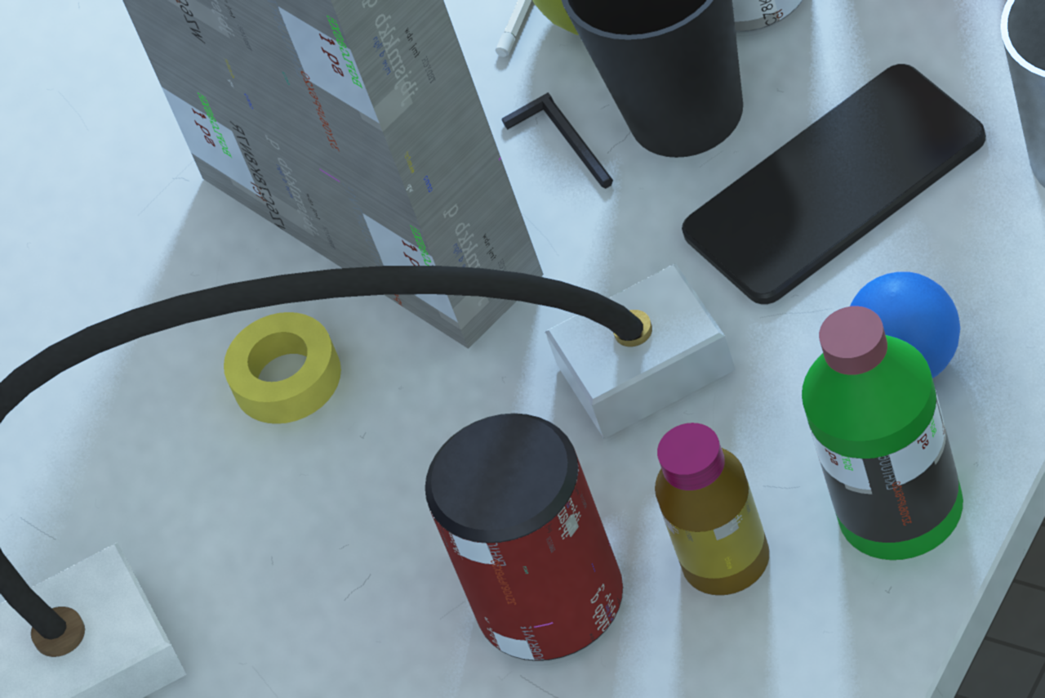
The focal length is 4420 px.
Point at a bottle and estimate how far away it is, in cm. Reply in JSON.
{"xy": [709, 512], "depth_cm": 208.7}
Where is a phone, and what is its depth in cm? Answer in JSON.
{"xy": [833, 183], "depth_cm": 226.7}
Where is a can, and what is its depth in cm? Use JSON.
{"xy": [524, 536], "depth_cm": 205.5}
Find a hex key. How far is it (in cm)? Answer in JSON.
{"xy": [565, 131], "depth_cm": 233.3}
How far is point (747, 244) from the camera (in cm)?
225.6
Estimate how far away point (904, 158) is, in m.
2.266
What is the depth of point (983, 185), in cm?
225.5
